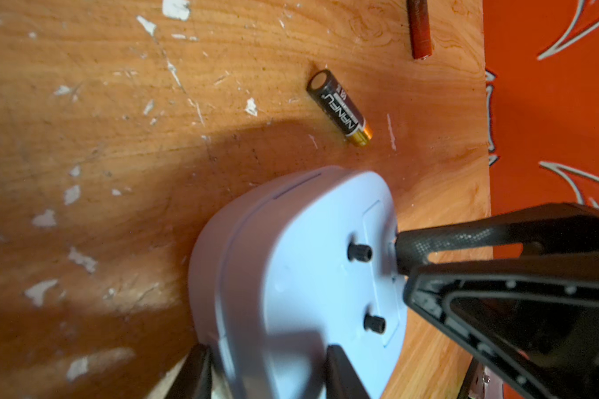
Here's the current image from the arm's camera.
Compute the lateral displacement of the black-and-gold battery at (325, 90) from the center of the fingertips.
1: 2.4 centimeters right 2: 2.4 centimeters left
1

In the gripper's own coordinates, how far up or down is the black-and-gold battery at (325, 90) from its approach axis?
1: 6.5 centimeters up 2: 6.5 centimeters down
1

In the approach direction, what's the distance between the fingertips and the black-and-gold battery at (325, 90)?
1: 16.4 centimeters 2: 8.8 centimeters
2

